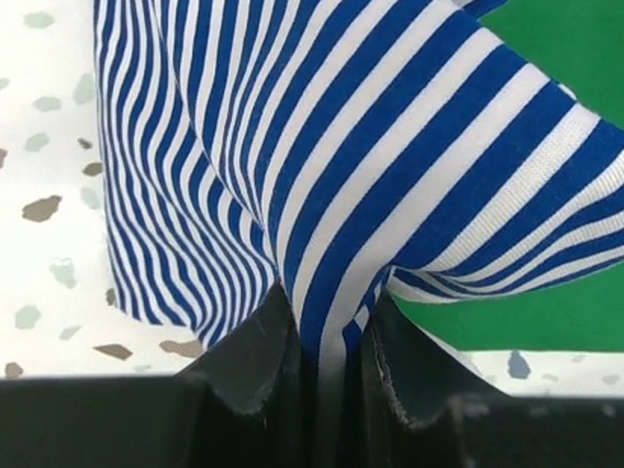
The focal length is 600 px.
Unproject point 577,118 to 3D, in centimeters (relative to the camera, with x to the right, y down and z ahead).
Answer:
(4.9, -2.1, 10.6)

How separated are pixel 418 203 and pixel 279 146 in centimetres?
3.4

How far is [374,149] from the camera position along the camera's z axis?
11.6 cm

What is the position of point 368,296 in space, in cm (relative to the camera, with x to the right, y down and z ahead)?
(1.1, 1.2, 11.8)

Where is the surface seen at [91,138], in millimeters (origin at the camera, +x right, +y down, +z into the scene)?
(-101, -44, 276)

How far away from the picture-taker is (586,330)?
10.99 inches

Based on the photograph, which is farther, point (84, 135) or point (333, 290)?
point (84, 135)

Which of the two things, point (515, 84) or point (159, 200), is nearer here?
point (515, 84)

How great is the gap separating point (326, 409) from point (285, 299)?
0.074 ft

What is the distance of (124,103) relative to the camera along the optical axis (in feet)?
0.759

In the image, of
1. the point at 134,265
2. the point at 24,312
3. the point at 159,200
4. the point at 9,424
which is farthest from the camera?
the point at 24,312

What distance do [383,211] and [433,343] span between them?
1.25 inches

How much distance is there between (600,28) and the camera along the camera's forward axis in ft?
0.751

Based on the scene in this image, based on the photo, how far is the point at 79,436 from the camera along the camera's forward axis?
0.108 ft

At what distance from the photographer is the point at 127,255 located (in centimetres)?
27.0

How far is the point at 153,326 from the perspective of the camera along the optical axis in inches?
12.22

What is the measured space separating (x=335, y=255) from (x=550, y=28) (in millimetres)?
163

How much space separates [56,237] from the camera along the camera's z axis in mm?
289

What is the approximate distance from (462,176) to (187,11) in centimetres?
8.3

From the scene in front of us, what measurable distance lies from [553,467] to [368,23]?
0.099 metres

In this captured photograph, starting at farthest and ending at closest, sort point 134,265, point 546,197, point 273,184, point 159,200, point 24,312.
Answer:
point 24,312 → point 134,265 → point 159,200 → point 273,184 → point 546,197

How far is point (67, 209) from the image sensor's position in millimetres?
285

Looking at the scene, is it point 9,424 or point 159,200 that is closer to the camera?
point 9,424
